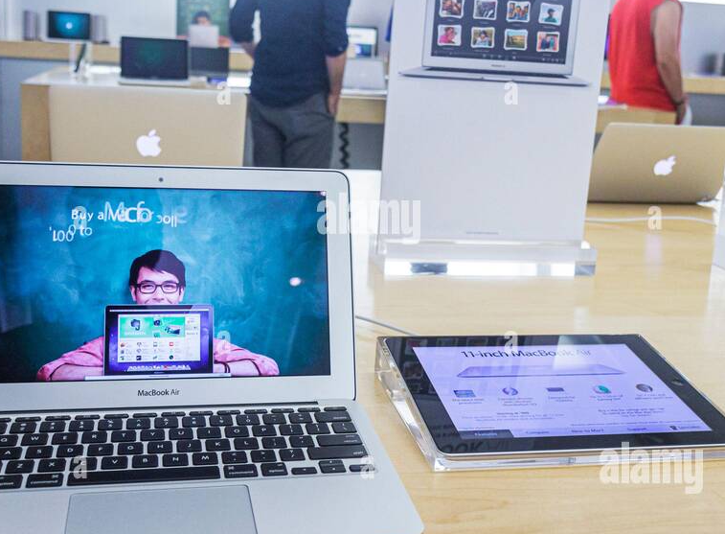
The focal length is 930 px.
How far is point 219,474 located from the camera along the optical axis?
0.73 m

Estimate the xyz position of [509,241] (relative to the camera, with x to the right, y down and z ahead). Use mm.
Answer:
(245, -43, 1555)

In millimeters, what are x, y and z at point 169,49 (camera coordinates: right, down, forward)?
(-764, -859, 3680)

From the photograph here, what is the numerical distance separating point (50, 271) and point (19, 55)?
4884mm

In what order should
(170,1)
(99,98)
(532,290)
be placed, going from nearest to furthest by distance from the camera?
(532,290) → (99,98) → (170,1)

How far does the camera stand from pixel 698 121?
6157 mm

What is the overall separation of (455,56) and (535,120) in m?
0.17

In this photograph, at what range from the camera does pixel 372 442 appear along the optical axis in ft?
2.62

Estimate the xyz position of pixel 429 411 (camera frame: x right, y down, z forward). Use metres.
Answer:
(0.06, 0.14, 0.88)

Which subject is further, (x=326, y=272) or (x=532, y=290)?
(x=532, y=290)

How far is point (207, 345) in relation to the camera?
847 millimetres

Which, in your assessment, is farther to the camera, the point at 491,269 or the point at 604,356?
the point at 491,269

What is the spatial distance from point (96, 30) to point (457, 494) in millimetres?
5401

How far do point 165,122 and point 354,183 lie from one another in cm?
46

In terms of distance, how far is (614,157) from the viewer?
206 centimetres

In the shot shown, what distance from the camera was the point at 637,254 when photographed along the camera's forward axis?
167cm

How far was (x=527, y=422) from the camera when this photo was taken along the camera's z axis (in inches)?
34.4

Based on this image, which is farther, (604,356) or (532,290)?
(532,290)

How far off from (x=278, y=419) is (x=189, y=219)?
203mm

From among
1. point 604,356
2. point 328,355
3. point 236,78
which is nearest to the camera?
point 328,355

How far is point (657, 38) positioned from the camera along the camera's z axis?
11.0 ft

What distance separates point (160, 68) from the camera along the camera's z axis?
369 cm

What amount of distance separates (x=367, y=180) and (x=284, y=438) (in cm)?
143
